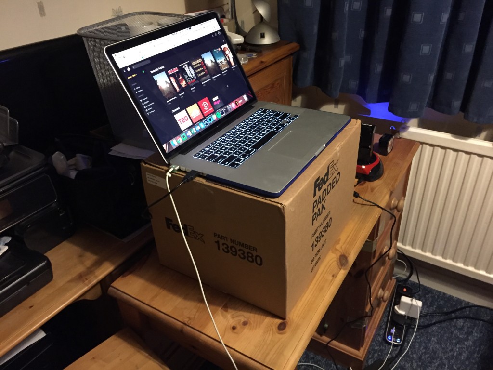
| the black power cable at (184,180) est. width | 0.2 in. |
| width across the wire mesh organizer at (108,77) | 11.1 in. |
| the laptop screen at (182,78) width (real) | 12.1 in. |
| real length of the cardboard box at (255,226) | 14.4 in. |
